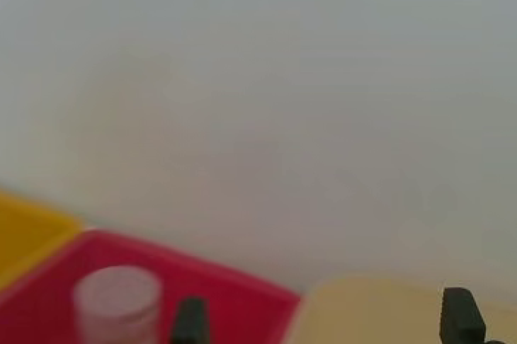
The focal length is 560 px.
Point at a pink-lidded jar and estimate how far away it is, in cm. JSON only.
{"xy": [116, 300], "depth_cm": 33.8}
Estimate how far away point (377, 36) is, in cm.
37.7
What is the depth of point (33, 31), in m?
0.473
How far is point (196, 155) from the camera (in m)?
0.471
